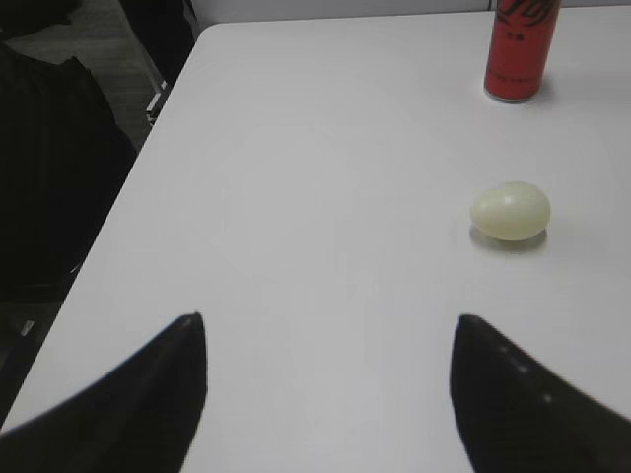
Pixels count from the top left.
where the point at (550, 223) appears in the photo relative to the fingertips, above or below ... Above
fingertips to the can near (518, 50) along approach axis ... 369 mm
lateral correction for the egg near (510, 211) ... Right: 136 mm
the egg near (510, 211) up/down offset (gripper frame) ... Down: 44 mm
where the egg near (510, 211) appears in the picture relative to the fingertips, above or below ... Above
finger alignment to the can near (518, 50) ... Right: 177 mm, then up: 60 mm
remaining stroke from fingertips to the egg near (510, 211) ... 231 mm
